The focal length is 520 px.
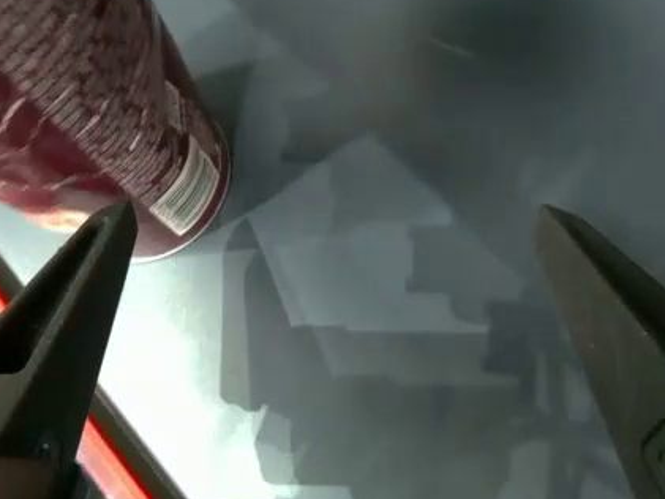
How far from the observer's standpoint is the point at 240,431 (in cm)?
17.8

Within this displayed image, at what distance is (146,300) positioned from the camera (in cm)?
18.7

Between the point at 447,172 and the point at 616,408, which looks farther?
the point at 447,172

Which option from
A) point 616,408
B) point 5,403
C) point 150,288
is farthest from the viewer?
point 150,288

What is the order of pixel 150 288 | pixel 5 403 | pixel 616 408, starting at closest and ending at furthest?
pixel 5 403, pixel 616 408, pixel 150 288

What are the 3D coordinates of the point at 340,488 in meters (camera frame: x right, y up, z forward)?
(0.002, -0.080, 0.176)

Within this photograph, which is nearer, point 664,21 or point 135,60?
point 135,60

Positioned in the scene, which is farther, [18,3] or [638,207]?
[638,207]

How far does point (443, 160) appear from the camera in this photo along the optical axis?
0.678ft

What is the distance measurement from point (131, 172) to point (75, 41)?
0.148ft

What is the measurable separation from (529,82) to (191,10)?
146 millimetres

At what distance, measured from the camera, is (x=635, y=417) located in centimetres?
8.9

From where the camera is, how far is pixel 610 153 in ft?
0.69

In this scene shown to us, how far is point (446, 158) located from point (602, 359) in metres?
0.12

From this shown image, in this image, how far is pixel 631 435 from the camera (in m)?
0.09

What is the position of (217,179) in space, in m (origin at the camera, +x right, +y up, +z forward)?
(-0.041, 0.025, 0.179)

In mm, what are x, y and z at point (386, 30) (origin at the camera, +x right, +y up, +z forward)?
(23, 93, 219)

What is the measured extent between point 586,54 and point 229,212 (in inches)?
6.46

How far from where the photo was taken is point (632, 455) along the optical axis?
0.295 feet

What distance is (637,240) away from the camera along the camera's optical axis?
204 mm

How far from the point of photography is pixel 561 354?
0.626 ft

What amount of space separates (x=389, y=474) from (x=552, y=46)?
18.4 cm

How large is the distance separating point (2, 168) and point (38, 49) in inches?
1.25
